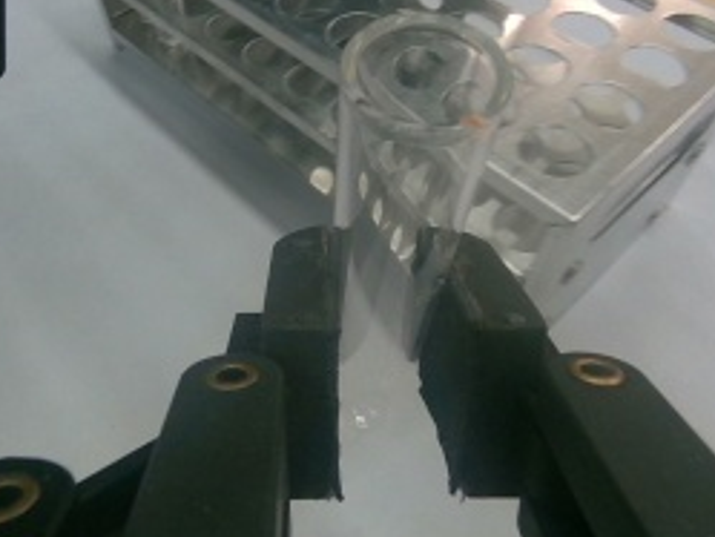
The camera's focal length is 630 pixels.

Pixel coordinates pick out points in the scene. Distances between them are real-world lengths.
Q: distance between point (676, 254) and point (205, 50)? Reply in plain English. About 19.0cm.
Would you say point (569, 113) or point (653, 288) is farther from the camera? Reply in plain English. Point (653, 288), by depth.
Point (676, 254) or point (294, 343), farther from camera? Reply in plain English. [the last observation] Looks like point (676, 254).
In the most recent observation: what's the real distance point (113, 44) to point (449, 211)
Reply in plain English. About 28.6cm.
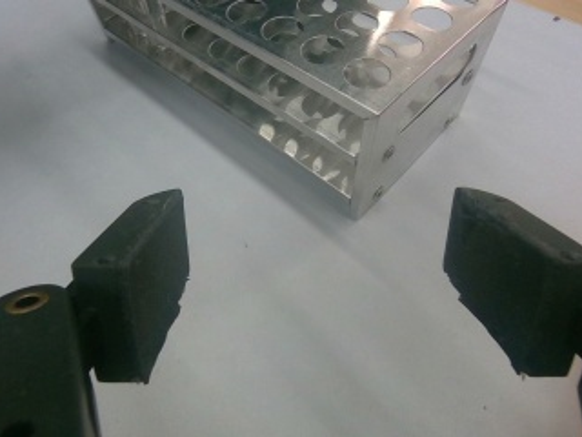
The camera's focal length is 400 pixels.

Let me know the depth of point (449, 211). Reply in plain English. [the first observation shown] Somewhere near 7.3cm.
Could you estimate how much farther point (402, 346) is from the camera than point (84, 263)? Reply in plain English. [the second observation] About 10.4cm further away.
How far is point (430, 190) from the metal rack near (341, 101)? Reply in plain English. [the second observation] About 8.8cm.
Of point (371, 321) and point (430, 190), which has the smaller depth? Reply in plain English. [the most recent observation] The nearer one is point (371, 321).
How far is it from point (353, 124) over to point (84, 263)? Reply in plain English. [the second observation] About 13.5cm apart.
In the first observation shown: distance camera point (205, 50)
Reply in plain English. Depth: 23.4cm.
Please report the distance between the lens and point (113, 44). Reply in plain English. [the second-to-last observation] Estimated at 30.5cm.
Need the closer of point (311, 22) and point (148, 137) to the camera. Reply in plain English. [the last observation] The nearer one is point (311, 22).
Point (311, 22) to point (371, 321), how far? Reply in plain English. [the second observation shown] approx 13.7cm
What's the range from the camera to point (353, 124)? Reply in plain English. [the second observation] Roughly 17.7cm.
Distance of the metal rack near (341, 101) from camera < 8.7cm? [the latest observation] No.
